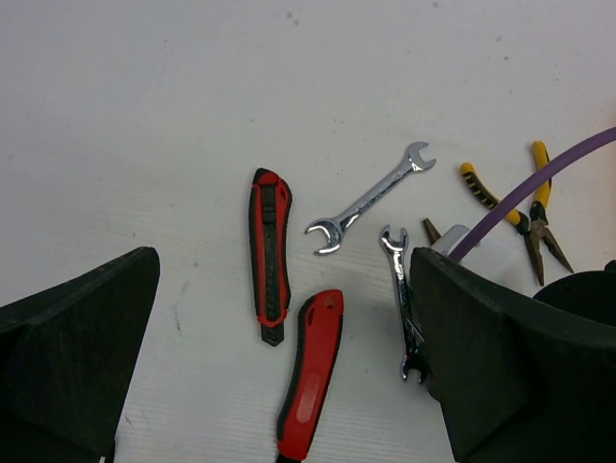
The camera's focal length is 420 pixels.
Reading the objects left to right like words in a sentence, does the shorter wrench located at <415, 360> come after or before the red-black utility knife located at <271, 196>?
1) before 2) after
2) after
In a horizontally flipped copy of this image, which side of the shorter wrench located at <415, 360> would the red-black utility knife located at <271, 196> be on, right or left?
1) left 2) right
2) right
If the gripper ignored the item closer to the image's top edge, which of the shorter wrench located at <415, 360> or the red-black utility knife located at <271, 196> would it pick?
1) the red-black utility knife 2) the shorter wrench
2) the shorter wrench
